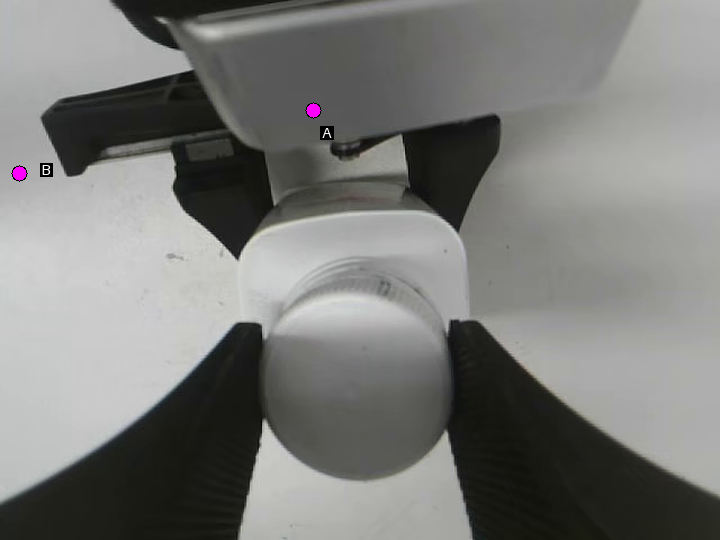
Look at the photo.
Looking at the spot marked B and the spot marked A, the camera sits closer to the spot marked A.
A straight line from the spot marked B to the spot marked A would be 20.6 centimeters long.
